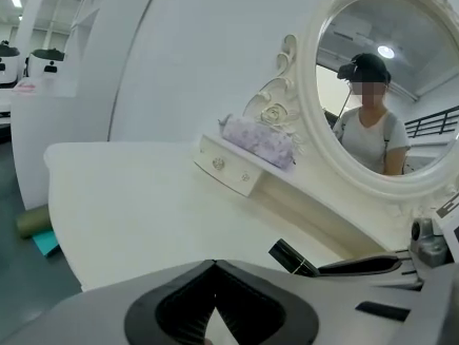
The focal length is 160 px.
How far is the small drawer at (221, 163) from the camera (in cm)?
36.6
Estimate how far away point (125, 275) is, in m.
0.12
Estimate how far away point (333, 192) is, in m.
0.33
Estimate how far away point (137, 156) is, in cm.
31.1
